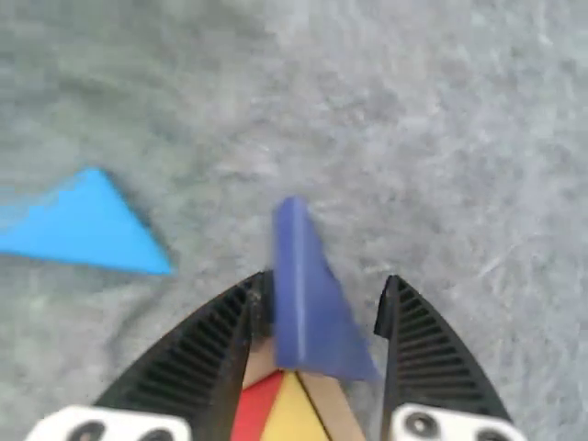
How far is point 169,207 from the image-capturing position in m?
0.128

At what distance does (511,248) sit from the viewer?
6.78 inches

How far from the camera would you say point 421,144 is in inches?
5.98

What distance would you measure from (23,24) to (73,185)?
0.043m

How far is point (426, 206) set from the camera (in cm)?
15.7

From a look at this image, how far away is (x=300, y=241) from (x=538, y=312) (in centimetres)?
11.9

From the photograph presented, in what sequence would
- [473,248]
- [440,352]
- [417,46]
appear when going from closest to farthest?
1. [440,352]
2. [417,46]
3. [473,248]

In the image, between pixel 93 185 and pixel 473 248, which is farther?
pixel 473 248

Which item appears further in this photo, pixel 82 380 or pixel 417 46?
pixel 417 46

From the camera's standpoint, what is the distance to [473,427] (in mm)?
75

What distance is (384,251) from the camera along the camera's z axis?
6.04 inches

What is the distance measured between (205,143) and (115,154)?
26 millimetres

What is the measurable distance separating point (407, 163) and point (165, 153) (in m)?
0.084

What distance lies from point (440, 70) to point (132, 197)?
0.114 metres

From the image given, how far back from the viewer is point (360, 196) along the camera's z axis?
0.147 meters

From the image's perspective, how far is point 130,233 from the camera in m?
0.124

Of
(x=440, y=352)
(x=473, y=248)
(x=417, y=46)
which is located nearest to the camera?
(x=440, y=352)

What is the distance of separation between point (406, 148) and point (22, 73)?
12.0cm

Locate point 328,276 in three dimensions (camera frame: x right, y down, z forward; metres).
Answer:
(0.013, 0.021, 0.144)

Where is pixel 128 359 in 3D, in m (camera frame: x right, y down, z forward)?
(-0.050, 0.045, 0.131)

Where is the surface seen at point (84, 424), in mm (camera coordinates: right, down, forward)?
(-35, 36, 72)

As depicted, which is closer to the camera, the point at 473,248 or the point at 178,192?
the point at 178,192

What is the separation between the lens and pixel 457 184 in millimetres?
160
